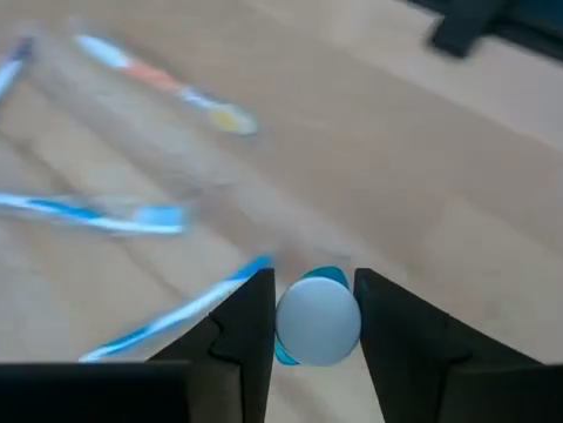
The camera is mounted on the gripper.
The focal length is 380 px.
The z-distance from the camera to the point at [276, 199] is 9.0 inches.
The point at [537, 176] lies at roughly 7.6 inches from the camera.
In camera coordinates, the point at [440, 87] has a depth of 8.5 inches.
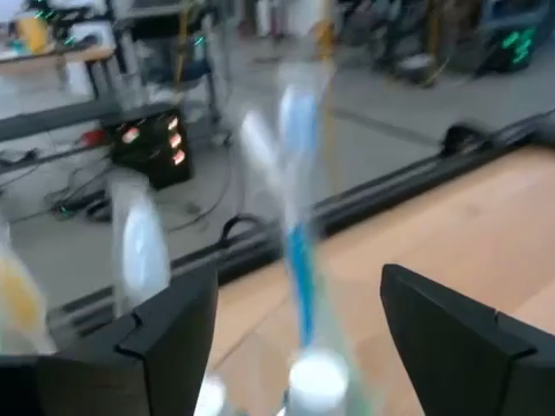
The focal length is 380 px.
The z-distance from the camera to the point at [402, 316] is 3.7 inches.
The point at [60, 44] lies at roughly 82.6 inches from the camera.
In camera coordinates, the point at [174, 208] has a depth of 85.0 inches.
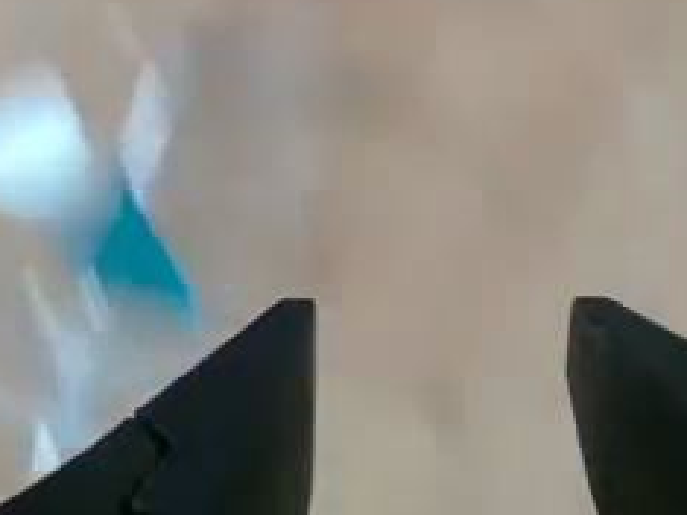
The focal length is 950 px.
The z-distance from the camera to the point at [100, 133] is 11.7 inches.
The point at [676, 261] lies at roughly 10.4 inches from the camera.
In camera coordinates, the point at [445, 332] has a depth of 10.3 inches.
